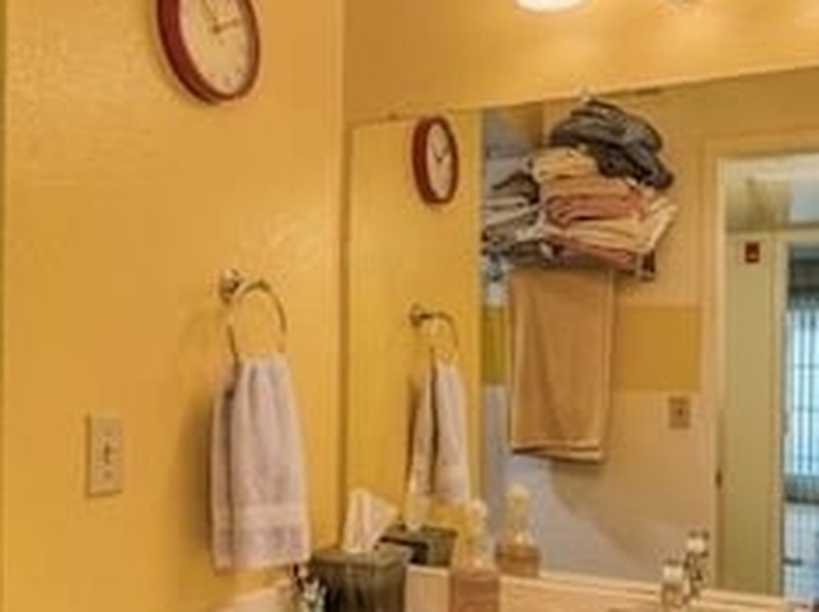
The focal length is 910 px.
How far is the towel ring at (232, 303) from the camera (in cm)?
155.8
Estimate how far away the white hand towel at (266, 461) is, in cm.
146.3
